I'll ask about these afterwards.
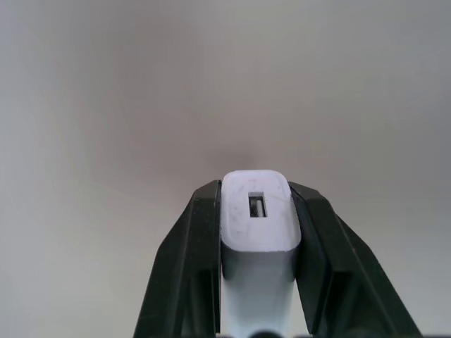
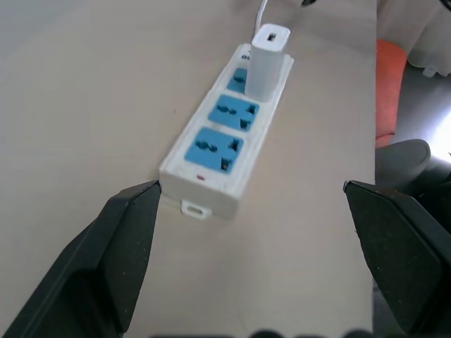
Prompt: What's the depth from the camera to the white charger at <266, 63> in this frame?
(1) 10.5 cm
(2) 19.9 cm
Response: 2

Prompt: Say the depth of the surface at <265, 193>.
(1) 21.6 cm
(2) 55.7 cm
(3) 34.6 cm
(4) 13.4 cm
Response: 1

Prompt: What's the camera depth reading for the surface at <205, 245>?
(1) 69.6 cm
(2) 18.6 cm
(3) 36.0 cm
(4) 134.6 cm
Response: 2

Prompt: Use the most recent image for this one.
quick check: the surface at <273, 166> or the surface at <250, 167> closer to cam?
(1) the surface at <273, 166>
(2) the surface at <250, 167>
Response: 2

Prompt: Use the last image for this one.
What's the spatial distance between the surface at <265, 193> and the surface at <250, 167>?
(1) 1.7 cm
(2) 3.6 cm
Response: 2

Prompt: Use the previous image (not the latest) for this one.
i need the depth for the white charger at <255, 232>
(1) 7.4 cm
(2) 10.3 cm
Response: 1

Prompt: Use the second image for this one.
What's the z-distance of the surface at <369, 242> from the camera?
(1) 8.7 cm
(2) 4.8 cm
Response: 1

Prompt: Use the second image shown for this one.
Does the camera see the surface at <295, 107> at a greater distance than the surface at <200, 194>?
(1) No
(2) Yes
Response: 2

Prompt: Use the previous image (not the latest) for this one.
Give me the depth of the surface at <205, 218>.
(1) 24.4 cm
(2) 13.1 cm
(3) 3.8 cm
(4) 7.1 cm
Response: 4

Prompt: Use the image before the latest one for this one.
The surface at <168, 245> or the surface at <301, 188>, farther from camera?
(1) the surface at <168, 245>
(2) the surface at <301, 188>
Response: 2

